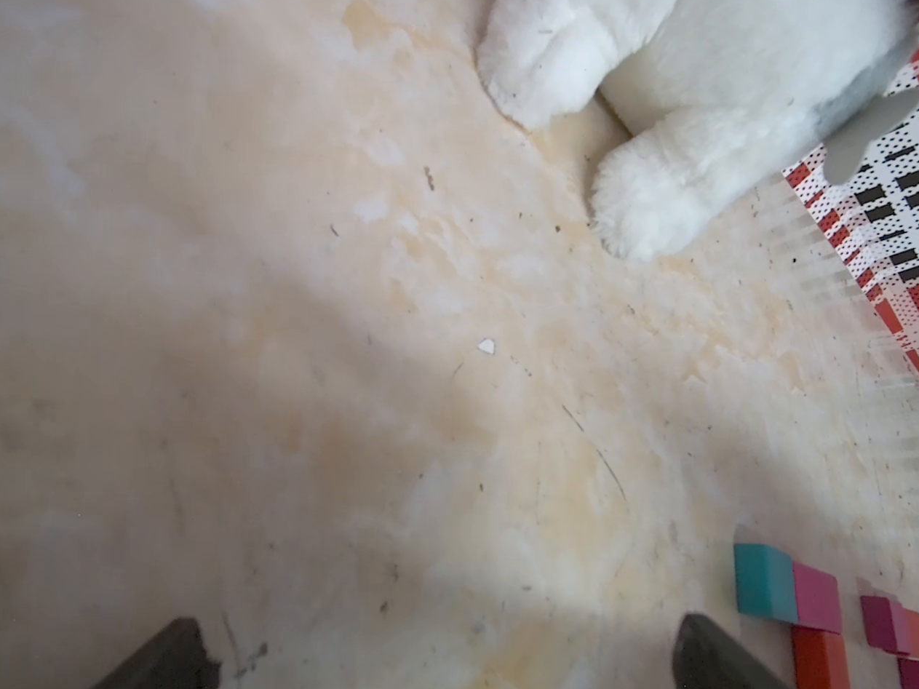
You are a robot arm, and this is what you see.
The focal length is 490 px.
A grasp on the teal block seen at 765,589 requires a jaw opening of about 3.0cm.
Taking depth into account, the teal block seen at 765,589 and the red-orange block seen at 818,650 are 6.3cm apart.
